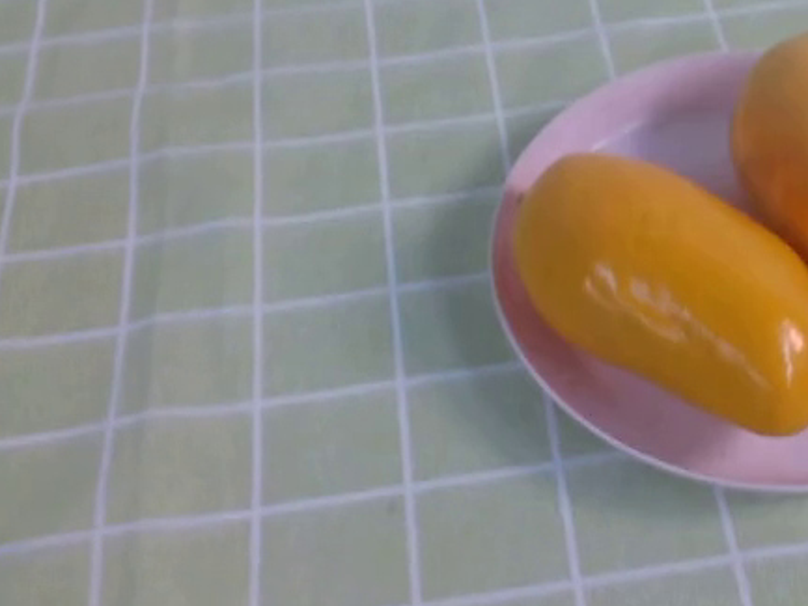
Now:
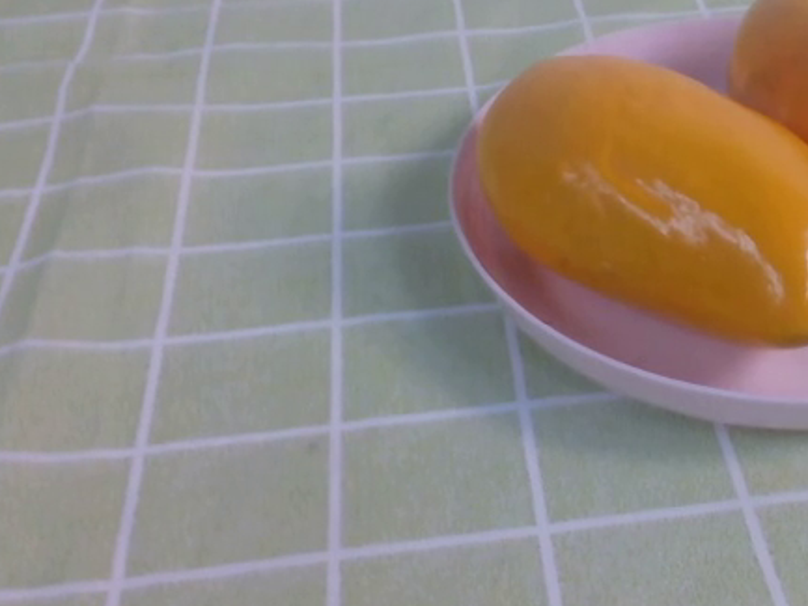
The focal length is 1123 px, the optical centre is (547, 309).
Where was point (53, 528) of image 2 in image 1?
[198, 586]
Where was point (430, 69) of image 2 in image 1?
[460, 93]
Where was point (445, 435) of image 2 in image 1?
[496, 495]
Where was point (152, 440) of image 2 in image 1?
[264, 502]
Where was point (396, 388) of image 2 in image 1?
[454, 449]
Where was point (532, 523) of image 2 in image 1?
[568, 577]
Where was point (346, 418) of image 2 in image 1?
[415, 478]
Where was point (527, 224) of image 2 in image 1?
[556, 322]
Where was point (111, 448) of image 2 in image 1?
[232, 510]
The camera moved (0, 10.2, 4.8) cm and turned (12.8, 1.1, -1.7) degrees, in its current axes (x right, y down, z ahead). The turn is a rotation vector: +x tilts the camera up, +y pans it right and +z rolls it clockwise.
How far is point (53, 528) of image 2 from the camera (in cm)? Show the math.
Same point in image 1: (198, 586)
Lens distortion: small
Corrected for the turn = (198, 586) rotated by (-12.8, -1.1, 1.7) degrees = (130, 863)
Shift in y = 863 - 528 = 335 px
Pixels from centre = 863 - 309 = 554 px
Depth = (focal length * move down - pixels from centre * move ahead) / shift = (1123 * 10.2 - 554 * 4.8) / 335 = (11454.6 - 2659.2) / 335 = 8795.4 / 335 = 26.3 cm
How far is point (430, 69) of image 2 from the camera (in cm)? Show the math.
Same point in image 1: (460, 93)
Lens distortion: small
Corrected for the turn = (460, 93) rotated by (-12.8, -1.1, 1.7) degrees = (443, 344)
Shift in y = 344 - 69 = 275 px
Pixels from centre = 344 - 309 = 35 px
Depth = (focal length * move down - pixels from centre * move ahead) / shift = (1123 * 10.2 - 35 * 4.8) / 275 = (11454.6 - 168) / 275 = 11286.6 / 275 = 41.0 cm
